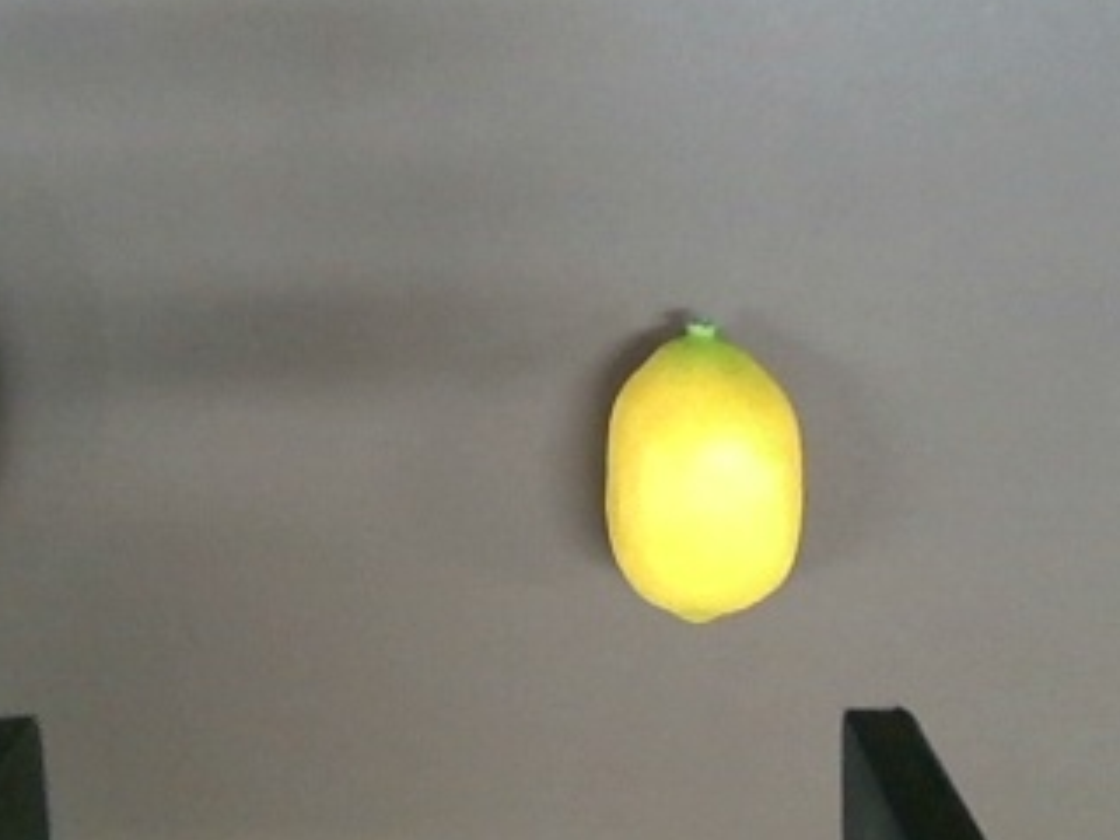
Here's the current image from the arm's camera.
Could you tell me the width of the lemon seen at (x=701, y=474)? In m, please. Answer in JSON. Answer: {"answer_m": 0.057}
